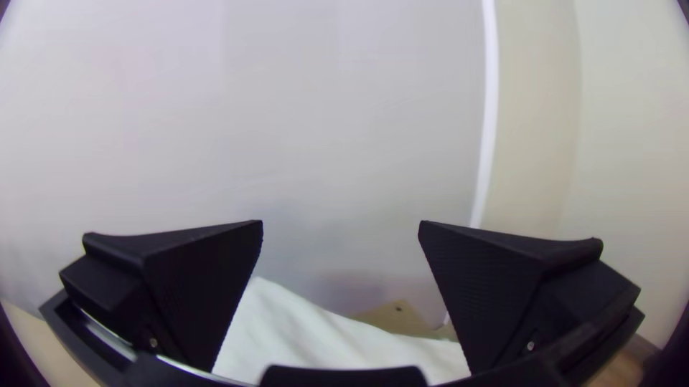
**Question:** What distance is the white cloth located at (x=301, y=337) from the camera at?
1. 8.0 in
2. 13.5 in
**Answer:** 1.

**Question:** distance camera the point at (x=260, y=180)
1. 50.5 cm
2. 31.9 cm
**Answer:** 2.

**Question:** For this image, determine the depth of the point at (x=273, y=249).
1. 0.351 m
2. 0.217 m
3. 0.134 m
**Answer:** 1.

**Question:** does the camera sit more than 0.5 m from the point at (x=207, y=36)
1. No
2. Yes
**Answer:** 1.

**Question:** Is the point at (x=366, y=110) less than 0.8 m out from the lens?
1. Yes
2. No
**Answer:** 1.

